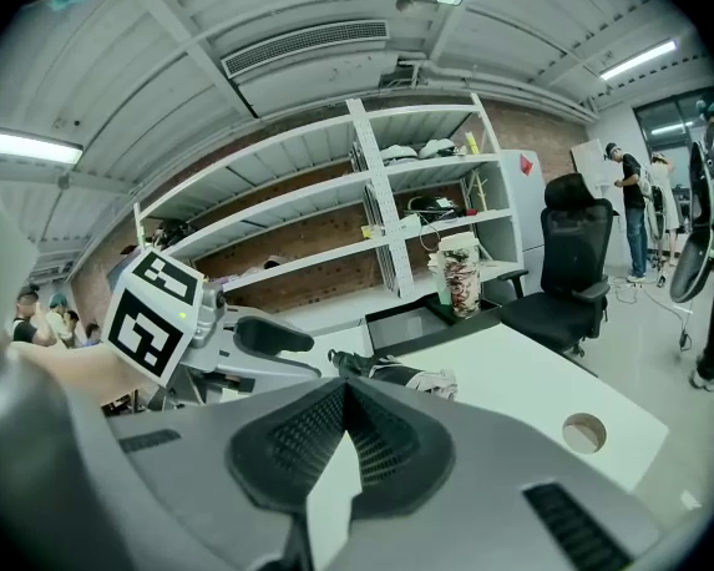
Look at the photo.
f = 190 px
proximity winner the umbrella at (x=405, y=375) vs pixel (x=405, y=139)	umbrella at (x=405, y=375)
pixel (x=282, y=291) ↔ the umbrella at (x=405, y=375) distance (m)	1.78
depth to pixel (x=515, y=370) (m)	0.24
